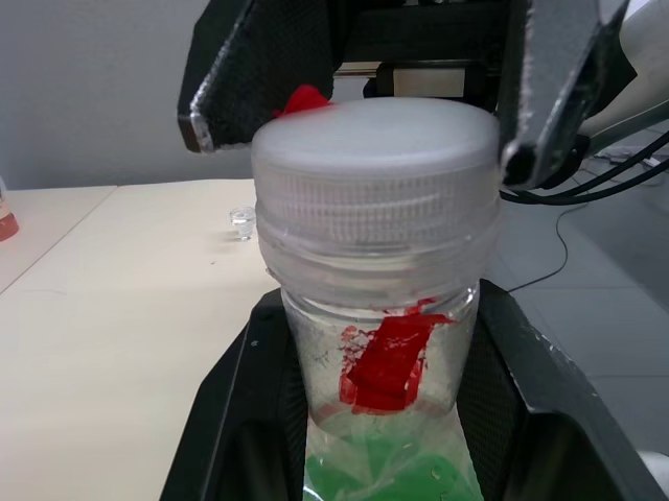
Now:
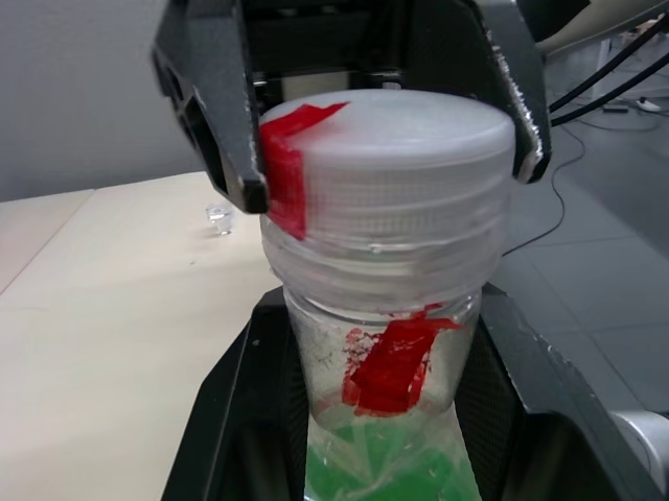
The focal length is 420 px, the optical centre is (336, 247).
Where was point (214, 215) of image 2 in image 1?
[237, 219]
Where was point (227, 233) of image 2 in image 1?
[247, 238]
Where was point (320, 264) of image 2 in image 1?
moved
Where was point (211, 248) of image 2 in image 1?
[231, 252]
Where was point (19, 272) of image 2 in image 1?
[39, 257]
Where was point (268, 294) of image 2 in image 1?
on the gripper
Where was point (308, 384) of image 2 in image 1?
on the gripper
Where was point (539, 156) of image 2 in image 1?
moved
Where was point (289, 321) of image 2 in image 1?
on the gripper
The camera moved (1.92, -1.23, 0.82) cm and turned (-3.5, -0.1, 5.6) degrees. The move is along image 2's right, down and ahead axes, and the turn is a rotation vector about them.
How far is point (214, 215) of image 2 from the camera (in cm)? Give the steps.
Match in image 1: (237, 219)
Lens distortion: small
With the camera's turn undone = (237, 219) rotated by (3.5, 0.1, -5.6) degrees = (234, 203)
Parallax in x = 234 − 214 = 20 px
Pixels from centre = 234 − 336 = -102 px
Depth = (focal length × move right − pixels from centre × move ahead) ÷ parallax = (420 × 1.92 − (-102) × 0.82) ÷ 20 = (806.4 − (-83.64)) ÷ 20 = 890.04 ÷ 20 = 44.5 cm
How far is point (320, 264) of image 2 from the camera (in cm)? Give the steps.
Match in image 1: it moved, so can't triangulate
Depth ≈ 5.5 cm
